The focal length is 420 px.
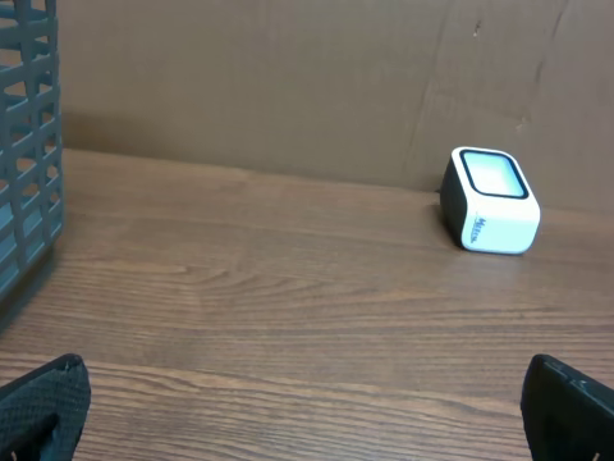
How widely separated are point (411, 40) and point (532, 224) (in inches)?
10.79

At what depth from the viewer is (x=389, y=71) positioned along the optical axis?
21.77 inches

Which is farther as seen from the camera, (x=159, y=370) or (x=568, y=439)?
(x=159, y=370)

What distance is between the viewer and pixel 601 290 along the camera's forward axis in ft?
1.515

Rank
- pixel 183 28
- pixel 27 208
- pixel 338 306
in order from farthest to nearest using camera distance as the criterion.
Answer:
pixel 183 28
pixel 338 306
pixel 27 208

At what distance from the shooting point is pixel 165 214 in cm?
47.5

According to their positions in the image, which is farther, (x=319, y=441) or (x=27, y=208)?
(x=27, y=208)

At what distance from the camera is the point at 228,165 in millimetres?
617

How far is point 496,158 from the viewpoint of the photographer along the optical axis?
20.82 inches

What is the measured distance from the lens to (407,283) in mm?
422

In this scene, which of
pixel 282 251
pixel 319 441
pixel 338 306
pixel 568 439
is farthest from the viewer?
pixel 282 251

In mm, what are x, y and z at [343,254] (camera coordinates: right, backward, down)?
(39, -453, 26)

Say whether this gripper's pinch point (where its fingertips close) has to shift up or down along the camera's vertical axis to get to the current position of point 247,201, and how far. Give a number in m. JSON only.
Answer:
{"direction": "up", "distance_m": 0.071}

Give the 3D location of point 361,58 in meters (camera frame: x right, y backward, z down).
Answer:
(0.071, -0.545, -0.225)

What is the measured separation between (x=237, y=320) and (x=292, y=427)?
104 mm

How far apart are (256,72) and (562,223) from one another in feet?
1.576

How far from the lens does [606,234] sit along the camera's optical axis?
0.586 m

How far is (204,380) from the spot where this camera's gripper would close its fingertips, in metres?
0.219

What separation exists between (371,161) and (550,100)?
25.5 cm

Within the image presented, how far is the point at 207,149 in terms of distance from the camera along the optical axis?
0.605m

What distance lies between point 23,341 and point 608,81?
721 mm

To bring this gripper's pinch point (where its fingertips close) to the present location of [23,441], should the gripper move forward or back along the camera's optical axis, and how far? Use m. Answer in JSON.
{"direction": "back", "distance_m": 0.026}

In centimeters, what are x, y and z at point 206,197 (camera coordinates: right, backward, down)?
(-12.7, -52.2, -4.1)

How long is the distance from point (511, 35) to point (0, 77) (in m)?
0.553

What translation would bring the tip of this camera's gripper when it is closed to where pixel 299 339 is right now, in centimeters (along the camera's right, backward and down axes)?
(-0.3, -24.2, 5.5)

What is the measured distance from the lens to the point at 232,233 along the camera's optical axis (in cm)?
45.9

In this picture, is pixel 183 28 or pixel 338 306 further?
pixel 183 28
